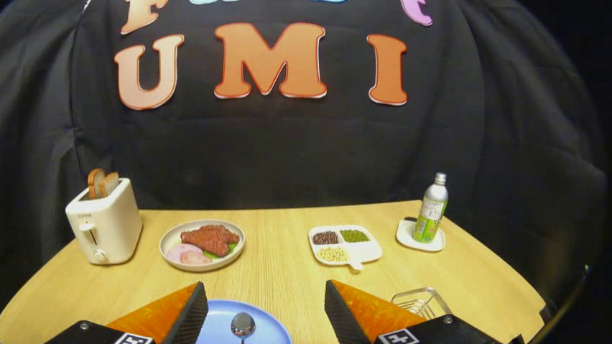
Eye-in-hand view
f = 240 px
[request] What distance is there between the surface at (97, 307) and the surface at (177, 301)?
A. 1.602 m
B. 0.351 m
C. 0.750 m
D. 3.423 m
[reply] B
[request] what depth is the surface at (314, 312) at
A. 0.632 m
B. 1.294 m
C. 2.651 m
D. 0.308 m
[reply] D
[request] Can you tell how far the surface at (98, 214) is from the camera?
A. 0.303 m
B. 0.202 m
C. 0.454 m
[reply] A
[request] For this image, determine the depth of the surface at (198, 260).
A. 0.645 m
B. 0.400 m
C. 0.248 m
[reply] B
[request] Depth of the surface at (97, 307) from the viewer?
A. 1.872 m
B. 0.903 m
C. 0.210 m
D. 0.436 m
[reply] C
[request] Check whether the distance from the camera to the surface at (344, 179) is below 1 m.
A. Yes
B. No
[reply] A
